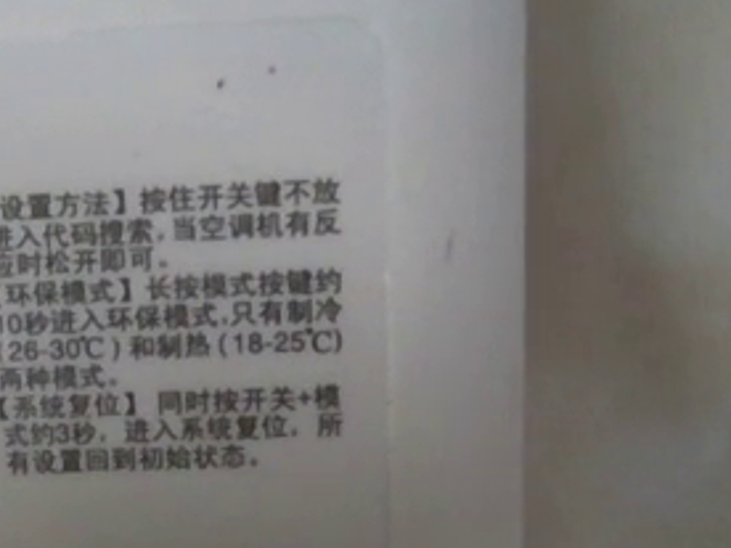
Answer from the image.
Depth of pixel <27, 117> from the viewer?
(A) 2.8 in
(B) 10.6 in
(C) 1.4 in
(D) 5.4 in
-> A
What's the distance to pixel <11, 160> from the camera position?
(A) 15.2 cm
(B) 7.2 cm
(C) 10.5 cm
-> B
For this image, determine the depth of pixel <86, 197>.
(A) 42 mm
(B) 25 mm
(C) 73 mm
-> C
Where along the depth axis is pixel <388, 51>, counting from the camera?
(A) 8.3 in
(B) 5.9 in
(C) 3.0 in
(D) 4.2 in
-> C
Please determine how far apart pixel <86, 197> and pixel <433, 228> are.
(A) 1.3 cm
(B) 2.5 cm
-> B
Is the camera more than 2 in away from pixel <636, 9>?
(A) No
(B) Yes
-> B
